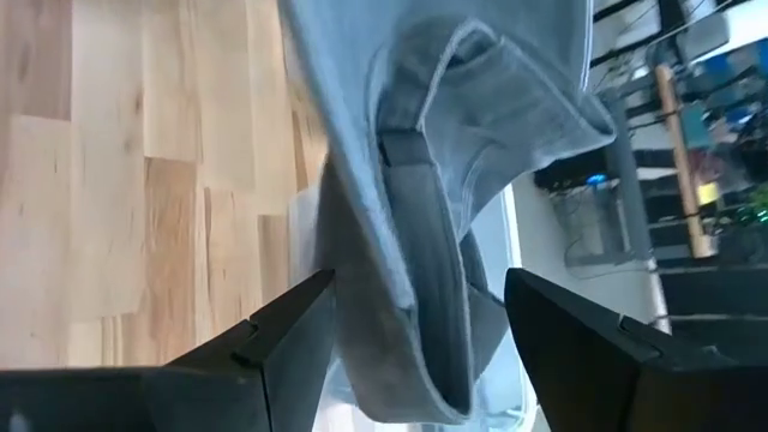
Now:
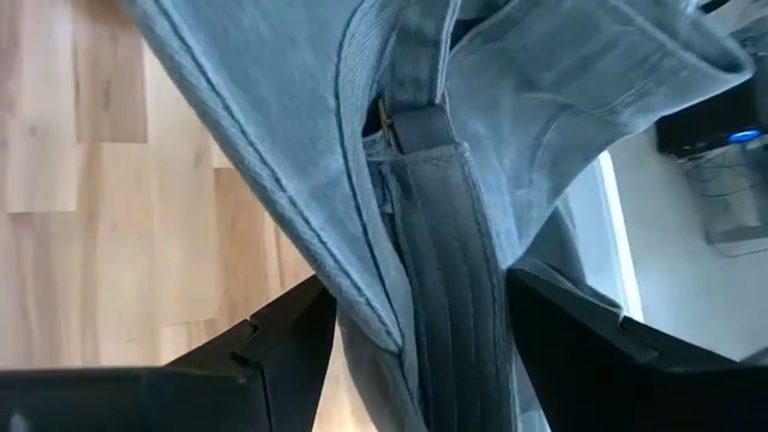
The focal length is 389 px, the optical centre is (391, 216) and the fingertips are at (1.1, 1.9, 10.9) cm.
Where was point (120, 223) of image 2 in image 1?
[28, 206]
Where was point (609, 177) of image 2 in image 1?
[509, 202]
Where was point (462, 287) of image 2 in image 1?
[432, 277]
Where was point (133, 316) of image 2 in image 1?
[38, 311]
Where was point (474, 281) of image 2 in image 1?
[440, 272]
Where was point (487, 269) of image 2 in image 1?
[451, 262]
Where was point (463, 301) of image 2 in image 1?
[431, 286]
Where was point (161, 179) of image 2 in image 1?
[84, 162]
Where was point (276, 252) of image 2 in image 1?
[206, 248]
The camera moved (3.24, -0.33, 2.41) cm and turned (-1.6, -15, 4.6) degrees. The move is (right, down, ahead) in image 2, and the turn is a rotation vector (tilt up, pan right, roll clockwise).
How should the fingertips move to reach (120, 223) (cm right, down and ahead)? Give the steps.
Match in image 1: (28, 206)
Lens distortion: small
With the camera's turn undone = (28, 206) rotated by (1.6, 15, -4.6) degrees = (184, 218)
Parallax in x = 184 − 120 = 64 px
Pixels from centre = 184 − 391 = -207 px
Depth = (focal length × move right − pixels from centre × move ahead) / parallax = (389 × 3.24 − (-207) × 2.41) / 64 = (1260.36 − (-498.87)) / 64 = 1759.23 / 64 = 27.5 cm
Right of the camera ≈ -19.4 cm
Down from the camera ≈ 0.5 cm
Offset = (right, down, depth) − fingertips = (-19.4, 0.5, 27.5) − (1.1, 1.9, 10.9) = (-20.5, -1.4, 16.6) cm
Would the fingertips close on that exact spot? no
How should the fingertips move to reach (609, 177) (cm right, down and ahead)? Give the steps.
Match in image 1: (509, 202)
Lens distortion: small
With the camera's turn undone = (509, 202) rotated by (1.6, 15, -4.6) degrees = (631, 173)
Parallax in x = 631 − 609 = 22 px
Pixels from centre = 631 − 391 = 240 px
Depth = (focal length × move right − pixels from centre × move ahead) / parallax = (389 × 3.24 − 240 × 2.41) / 22 = (1260.36 − 578.4) / 22 = 681.96 / 22 = 31.0 cm
Right of the camera = (x − centre x) × depth / focal length = (609 − 391) × 31.0 / 389 = 17.4 cm
Down from the camera = (y − centre y) × depth / focal length = (177 − 216) × 31.0 / 389 = -3.1 cm
Offset = (right, down, depth) − fingertips = (17.4, -3.1, 31.0) − (1.1, 1.9, 10.9) = (16.3, -5.0, 20.1) cm
Would the fingertips close on that exact spot? no
